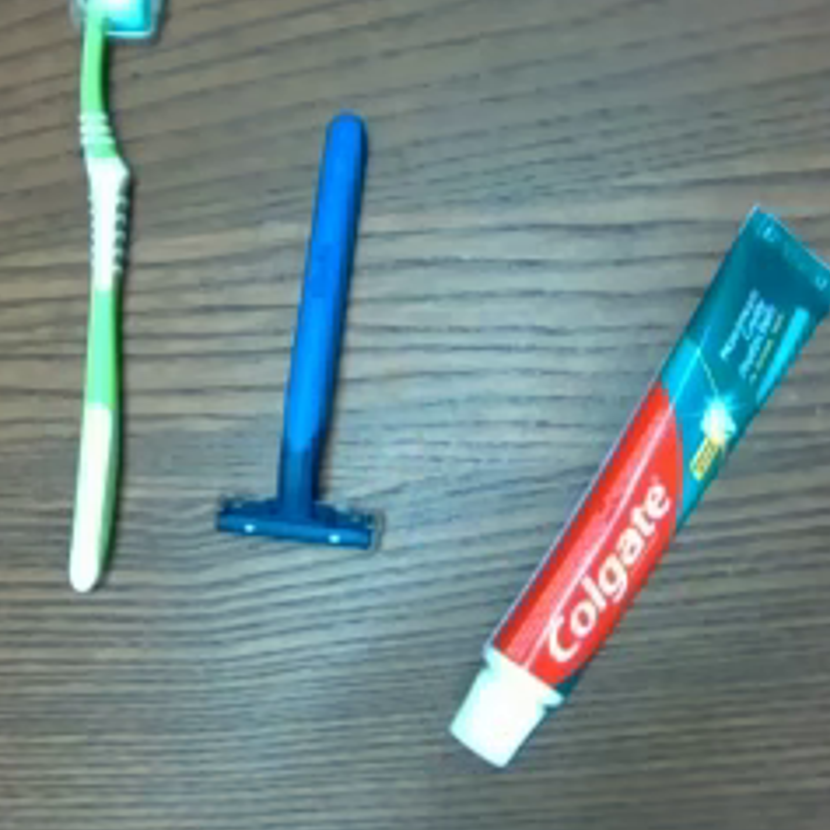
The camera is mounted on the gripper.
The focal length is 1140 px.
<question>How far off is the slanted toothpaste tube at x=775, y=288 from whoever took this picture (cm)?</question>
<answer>27.5 centimetres</answer>
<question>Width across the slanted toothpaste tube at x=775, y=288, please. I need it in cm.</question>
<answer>2.3 centimetres</answer>
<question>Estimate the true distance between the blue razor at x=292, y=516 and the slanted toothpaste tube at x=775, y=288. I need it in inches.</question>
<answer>5.2 inches</answer>
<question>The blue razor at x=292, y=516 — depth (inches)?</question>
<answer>11.4 inches</answer>
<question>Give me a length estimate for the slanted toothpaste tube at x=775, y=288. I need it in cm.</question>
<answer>14.4 centimetres</answer>
